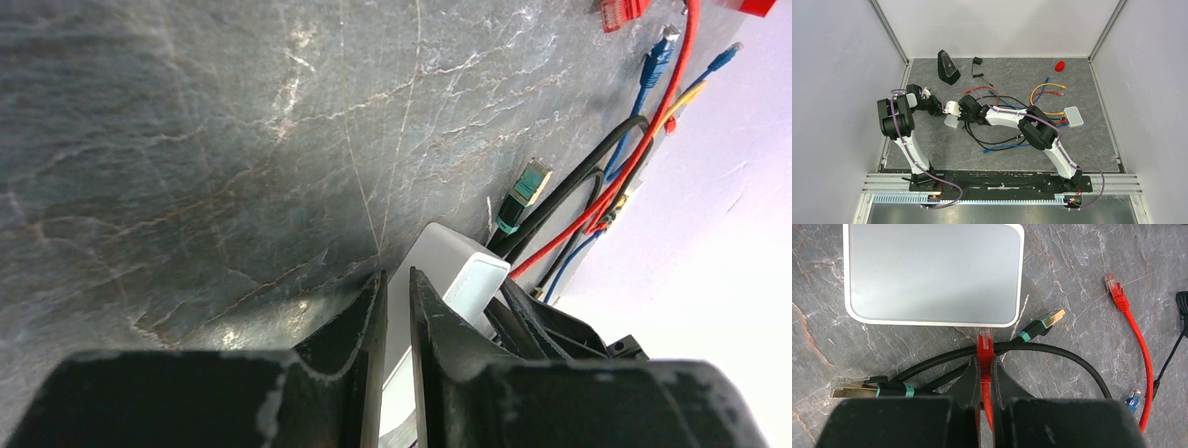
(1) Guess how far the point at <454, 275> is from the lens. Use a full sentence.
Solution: Looking through the camera, the point at <454, 275> is about 5.8 inches away.
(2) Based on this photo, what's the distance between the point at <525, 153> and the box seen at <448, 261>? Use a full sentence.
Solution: The distance of the point at <525, 153> from the box seen at <448, 261> is about 3.2 inches.
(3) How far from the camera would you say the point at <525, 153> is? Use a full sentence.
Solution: From where the picture was taken, the point at <525, 153> is about 7.8 inches away.
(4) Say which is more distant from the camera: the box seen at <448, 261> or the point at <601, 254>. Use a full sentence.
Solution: Comparing the box seen at <448, 261> with the point at <601, 254>, the object at greater depth is the point at <601, 254>.
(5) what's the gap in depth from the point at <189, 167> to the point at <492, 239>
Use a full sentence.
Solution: Measured from the camera, the point at <492, 239> sits behind the point at <189, 167> by 6.4 inches.
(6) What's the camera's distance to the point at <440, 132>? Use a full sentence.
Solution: The camera is separated from the point at <440, 132> by 5.0 inches.
